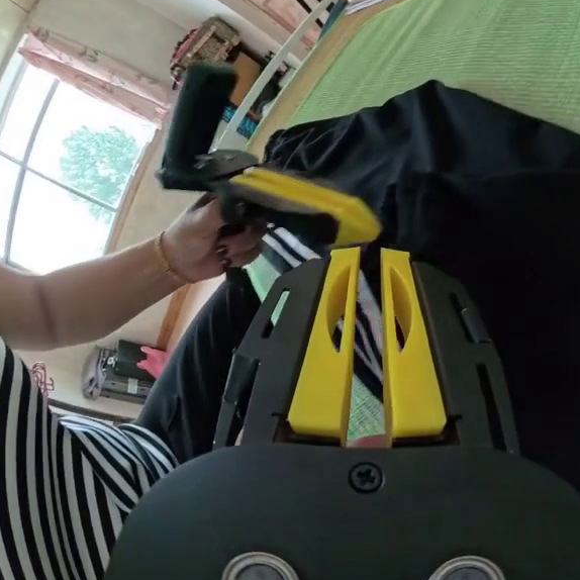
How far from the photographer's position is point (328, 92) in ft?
1.513

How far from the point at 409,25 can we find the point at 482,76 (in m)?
0.259

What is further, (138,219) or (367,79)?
(138,219)

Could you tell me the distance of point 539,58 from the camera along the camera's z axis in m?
0.129

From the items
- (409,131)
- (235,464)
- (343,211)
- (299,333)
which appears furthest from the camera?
(409,131)

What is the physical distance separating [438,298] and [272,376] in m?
0.057

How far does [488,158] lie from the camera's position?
159mm

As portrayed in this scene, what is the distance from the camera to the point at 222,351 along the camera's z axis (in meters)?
0.365

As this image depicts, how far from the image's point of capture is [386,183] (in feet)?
0.792

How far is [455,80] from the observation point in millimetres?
213

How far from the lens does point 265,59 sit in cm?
157.1

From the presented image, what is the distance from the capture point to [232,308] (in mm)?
398

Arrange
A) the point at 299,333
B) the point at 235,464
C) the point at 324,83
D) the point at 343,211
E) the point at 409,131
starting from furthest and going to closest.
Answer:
1. the point at 324,83
2. the point at 409,131
3. the point at 343,211
4. the point at 299,333
5. the point at 235,464

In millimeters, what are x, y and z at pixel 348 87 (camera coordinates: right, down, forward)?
(83, -350, 406)

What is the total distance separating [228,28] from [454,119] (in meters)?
1.948

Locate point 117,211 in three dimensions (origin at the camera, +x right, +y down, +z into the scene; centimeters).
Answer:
(-158.7, -63.8, 231.7)

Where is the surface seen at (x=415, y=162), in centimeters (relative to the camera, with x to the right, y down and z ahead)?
(10.8, -11.4, 21.7)

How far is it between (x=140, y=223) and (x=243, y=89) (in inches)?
58.13

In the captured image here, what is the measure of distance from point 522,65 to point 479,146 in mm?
116

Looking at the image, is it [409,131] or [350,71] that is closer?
[409,131]

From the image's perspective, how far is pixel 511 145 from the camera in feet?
0.471

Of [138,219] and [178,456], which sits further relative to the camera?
[138,219]

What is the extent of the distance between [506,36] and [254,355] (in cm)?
37.5
